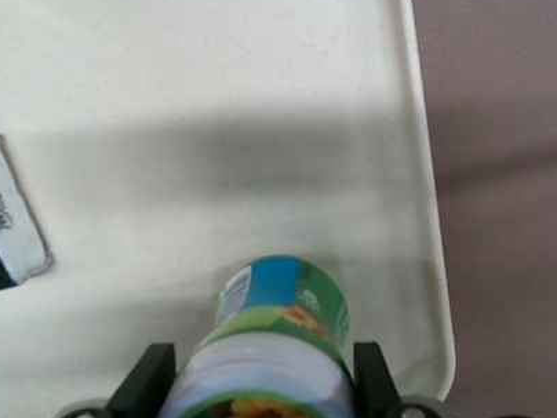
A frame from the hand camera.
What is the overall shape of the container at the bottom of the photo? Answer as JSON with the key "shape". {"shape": "cylindrical"}
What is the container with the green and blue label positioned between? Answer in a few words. Two black gripper fingers
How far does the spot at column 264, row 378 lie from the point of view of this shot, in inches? About 5.0 inches.
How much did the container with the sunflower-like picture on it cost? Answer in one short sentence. The photo doesn't show a price, so I can't tell what it cost.
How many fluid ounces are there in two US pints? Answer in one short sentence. There are 32 US fluid ounces in two US pints.
